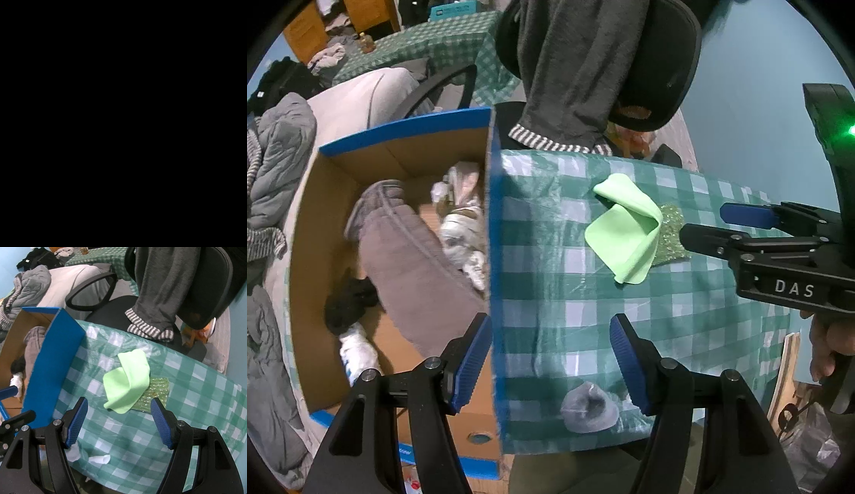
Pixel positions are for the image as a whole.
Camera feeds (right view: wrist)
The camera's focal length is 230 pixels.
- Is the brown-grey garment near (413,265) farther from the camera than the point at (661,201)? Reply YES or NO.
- NO
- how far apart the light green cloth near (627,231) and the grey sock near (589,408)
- 7.8 in
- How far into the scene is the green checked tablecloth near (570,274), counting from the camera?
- 10.2 in
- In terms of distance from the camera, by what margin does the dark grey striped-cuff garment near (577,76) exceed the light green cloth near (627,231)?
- 5.7 in
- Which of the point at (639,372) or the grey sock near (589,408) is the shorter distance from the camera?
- The point at (639,372)
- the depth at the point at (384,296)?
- 7.5 in
